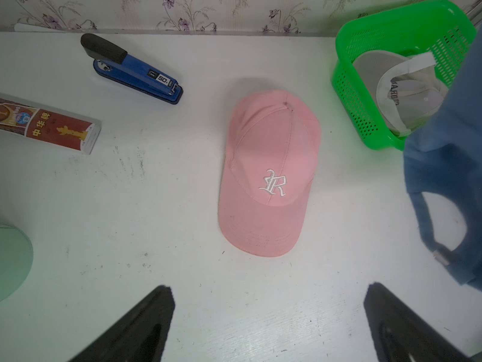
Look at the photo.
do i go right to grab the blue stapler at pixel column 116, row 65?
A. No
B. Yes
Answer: A
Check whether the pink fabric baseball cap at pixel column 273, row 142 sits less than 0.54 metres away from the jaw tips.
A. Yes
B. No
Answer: A
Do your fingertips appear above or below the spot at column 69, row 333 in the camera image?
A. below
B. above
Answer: B
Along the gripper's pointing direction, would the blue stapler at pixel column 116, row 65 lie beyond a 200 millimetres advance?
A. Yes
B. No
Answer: A
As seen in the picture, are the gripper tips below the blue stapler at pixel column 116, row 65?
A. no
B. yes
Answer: B
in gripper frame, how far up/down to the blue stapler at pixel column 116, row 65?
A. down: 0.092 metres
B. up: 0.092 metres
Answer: B
